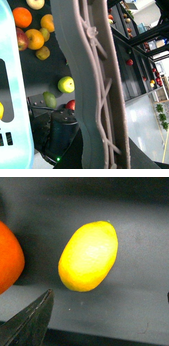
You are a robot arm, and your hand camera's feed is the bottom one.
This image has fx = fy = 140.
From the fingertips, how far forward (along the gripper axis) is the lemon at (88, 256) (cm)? About 4.0 centimetres
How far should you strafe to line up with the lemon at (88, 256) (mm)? Left by 17 millimetres
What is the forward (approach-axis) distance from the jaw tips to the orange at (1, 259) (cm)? About 4.1 centimetres
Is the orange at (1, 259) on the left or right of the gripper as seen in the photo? Left
